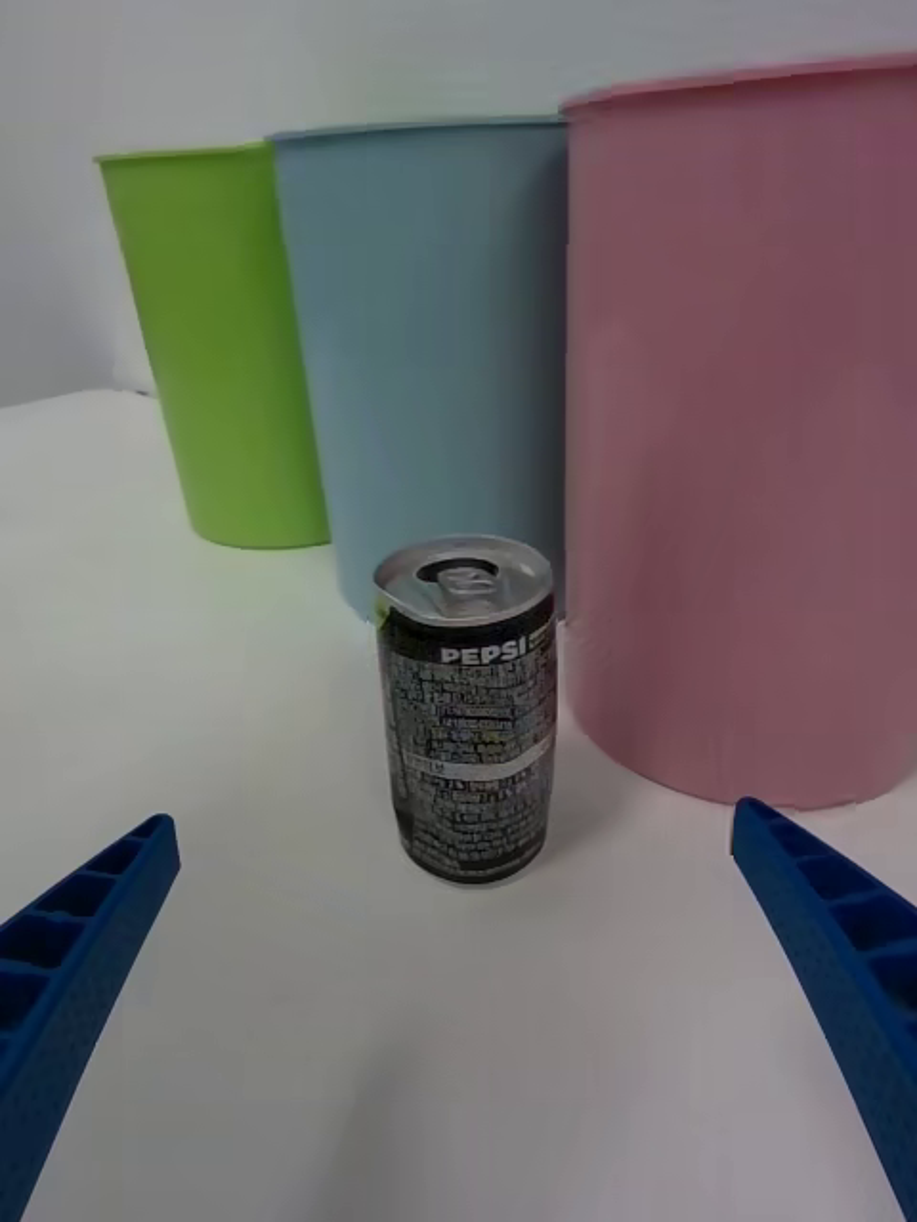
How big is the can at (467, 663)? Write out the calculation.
Actual size ≈ 11.2 cm
Edge pixels: (463, 537), (475, 884)
Size in pixels = √((475 − 463)² + (884 − 537)²) = 347 px
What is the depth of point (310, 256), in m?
0.31
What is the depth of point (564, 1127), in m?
0.18
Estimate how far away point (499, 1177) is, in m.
0.17
